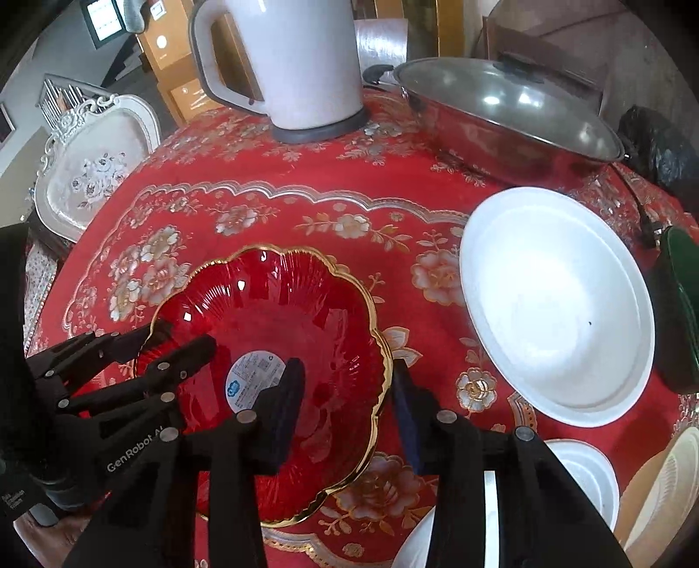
**Question:** For this image, determine the depth of the white bowl @ (555, 306).
**Answer:** About 5.9 in

**Question:** What's the depth of the surface at (166, 251) in this frame?
**Answer:** About 9.4 in

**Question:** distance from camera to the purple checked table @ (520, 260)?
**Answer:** No purple checked table in this image

